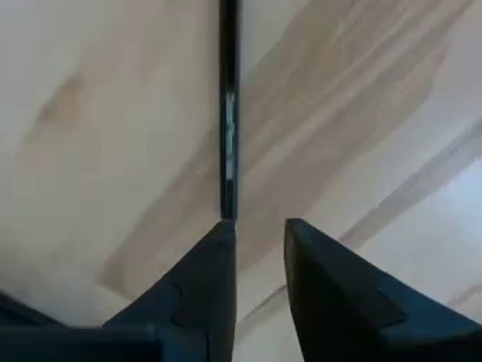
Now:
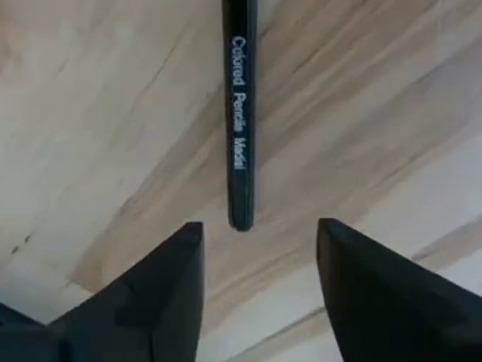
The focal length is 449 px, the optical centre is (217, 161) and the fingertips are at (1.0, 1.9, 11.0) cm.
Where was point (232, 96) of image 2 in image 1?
[226, 130]
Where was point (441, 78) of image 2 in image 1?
[348, 114]
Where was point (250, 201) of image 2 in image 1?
[235, 201]
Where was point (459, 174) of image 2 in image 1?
[366, 174]
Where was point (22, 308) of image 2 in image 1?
[54, 313]
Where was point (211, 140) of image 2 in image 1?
[208, 161]
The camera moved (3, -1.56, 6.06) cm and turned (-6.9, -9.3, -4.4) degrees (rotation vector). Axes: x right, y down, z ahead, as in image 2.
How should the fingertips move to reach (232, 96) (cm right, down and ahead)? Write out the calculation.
Match in image 1: (226, 130)
Lens distortion: small
Corrected for the turn = (226, 130) rotated by (6.9, 9.3, 4.4) degrees = (305, 78)
Parallax in x = 305 - 232 = 73 px
Pixels from centre = 305 - 217 = 88 px
Depth = (focal length * move right - pixels from centre * move ahead) / parallax = (449 * 3 - 88 * 6.06) / 73 = (1347 - 533.28) / 73 = 813.72 / 73 = 11.1 cm
Right of the camera = (x - centre x) * depth / focal length = (232 - 217) * 11.1 / 449 = 0.4 cm
Down from the camera = (y - centre y) * depth / focal length = (96 - 161) * 11.1 / 449 = -1.6 cm
Offset = (right, down, depth) - fingertips = (0.4, -1.6, 11.1) - (1.0, 1.9, 11.0) = (-0.6, -3.5, 0.1) cm
Would the fingertips close on that exact spot? no
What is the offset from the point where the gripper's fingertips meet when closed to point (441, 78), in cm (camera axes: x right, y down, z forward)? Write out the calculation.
Match in image 1: (348, 114)
Lens distortion: small, but the shift is too small to rely on once the turn is undone
Estimated depth: about 11.5 cm
Right of the camera = (x - centre x) * depth / focal length = (441 - 217) * 11.5 / 449 = 5.7 cm
Down from the camera = (y - centre y) * depth / focal length = (78 - 161) * 11.5 / 449 = -2.1 cm
Offset = (right, down, depth) - fingertips = (5.7, -2.1, 11.5) - (1.0, 1.9, 11.0) = (4.7, -4.0, 0.5) cm
Would the fingertips close on that exact spot? no
